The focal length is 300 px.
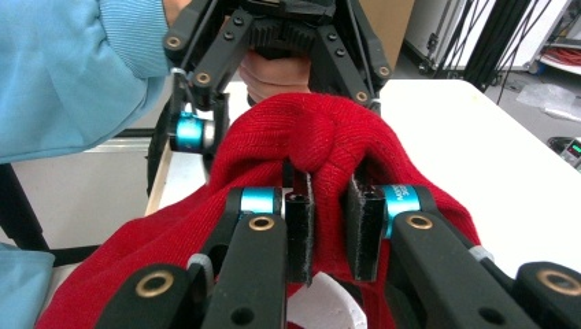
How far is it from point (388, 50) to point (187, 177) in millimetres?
1920

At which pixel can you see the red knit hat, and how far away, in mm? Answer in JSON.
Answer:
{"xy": [308, 129], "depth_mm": 89}

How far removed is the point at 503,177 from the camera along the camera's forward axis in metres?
0.418

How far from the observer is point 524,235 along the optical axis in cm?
34.4

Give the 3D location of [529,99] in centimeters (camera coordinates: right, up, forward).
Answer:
(180.5, 48.8, 222.8)

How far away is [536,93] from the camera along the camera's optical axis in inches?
90.45

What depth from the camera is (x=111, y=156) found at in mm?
1422

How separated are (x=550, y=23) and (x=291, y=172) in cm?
300.8

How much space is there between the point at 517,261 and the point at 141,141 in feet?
5.061

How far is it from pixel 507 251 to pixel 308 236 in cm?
34.7

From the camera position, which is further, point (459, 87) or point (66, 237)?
point (66, 237)

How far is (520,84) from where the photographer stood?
2.426 meters

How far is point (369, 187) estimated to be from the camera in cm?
8.3

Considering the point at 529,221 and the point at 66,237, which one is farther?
the point at 66,237

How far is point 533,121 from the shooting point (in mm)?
1998

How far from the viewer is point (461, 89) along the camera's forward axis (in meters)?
0.626

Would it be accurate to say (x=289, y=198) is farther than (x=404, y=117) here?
No

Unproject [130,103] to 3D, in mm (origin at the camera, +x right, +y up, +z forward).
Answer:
(-160, 61, 298)
